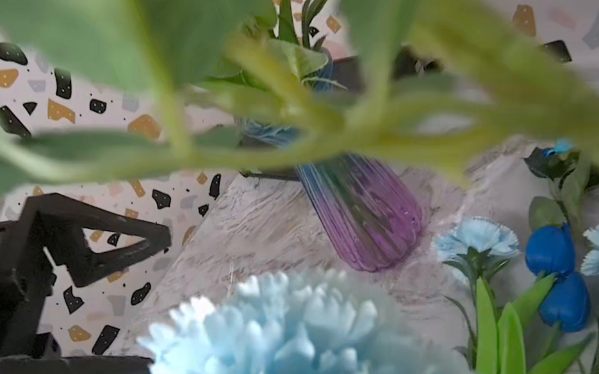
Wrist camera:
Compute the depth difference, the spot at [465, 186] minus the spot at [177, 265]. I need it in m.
-0.260
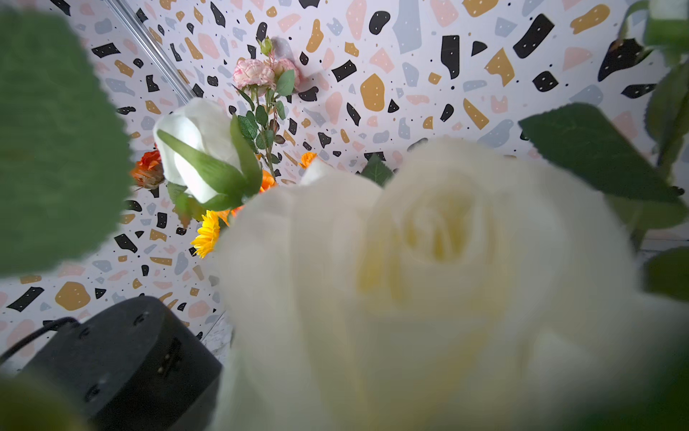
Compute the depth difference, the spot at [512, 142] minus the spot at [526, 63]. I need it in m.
0.072
